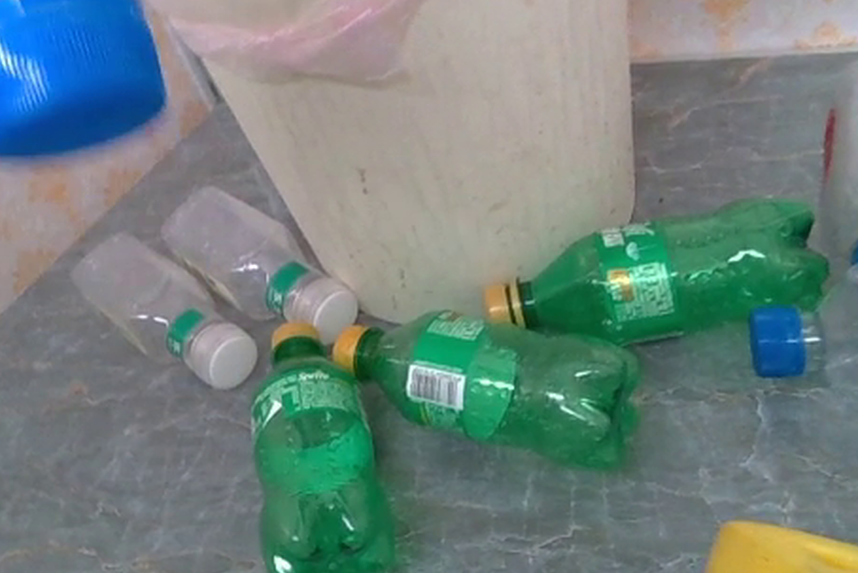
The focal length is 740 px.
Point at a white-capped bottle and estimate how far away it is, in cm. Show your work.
Position in the image: (135, 286)
Endpoints: (136, 347), (198, 283)
Size in the image = √((198 − 136)² + (347 − 283)²) = 89 px
Actual size ≈ 6.0 cm
Distance = focal length × actual size / size in the image = 740 × 6.0 / 89 = 49.9 cm
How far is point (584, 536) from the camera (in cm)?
33.0
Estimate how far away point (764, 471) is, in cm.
32.3
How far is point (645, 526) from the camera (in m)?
0.323
